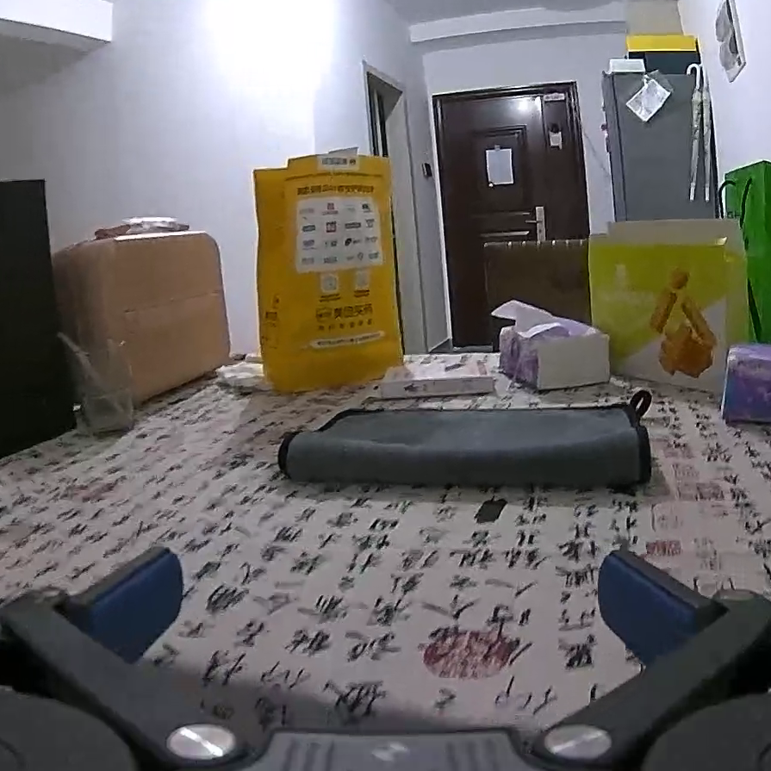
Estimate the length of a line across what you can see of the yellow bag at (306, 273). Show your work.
Physical size ≈ 18.8 cm
Edges: (256, 277), (393, 267)
Size in the image = √((393 - 256)² + (277 - 267)²) = 137 px
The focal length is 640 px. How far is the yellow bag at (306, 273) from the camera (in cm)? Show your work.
Depth = focal length × physical size / size in the image = 640 × 18.8 / 137 = 87.8 cm
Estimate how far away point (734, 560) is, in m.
0.325
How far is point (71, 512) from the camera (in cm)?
48.1
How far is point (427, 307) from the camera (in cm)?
489.6
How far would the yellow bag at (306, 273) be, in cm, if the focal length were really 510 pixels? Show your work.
Depth = focal length × physical size / size in the image = 510 × 18.8 / 137 = 70.0 cm
